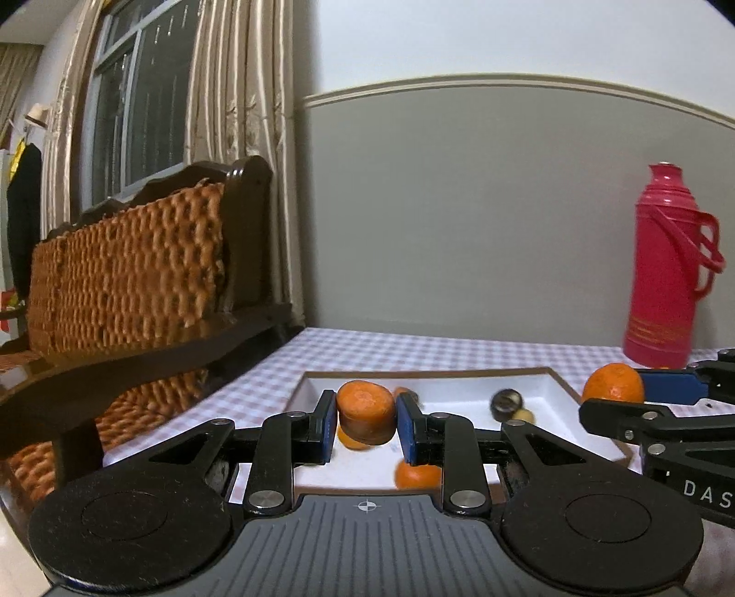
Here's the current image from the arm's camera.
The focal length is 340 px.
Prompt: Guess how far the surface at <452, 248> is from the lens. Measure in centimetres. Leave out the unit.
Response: 68.1

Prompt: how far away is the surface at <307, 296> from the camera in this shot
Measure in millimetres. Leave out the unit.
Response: 825

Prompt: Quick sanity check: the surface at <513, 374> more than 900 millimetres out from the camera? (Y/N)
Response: N.

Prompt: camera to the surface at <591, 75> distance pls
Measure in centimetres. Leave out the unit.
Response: 48.3

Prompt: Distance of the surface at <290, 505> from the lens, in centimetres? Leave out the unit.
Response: 6.0

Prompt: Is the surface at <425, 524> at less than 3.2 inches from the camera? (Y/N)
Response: Y.

